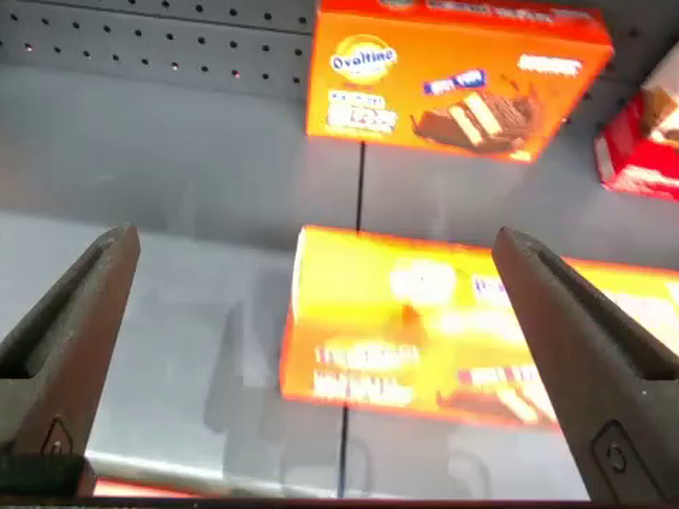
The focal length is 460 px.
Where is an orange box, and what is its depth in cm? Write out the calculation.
Location: (453, 77)
Endpoints: (313, 58), (585, 89)
Apparent size = √((585 - 313)² + (89 - 58)²) = 274 px
Physical size ≈ 20.1 cm
Distance = focal length · physical size / apparent size = 460 · 20.1 / 274 = 33.7 cm
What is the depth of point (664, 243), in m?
0.349
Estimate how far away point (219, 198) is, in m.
0.352
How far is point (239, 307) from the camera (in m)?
0.299
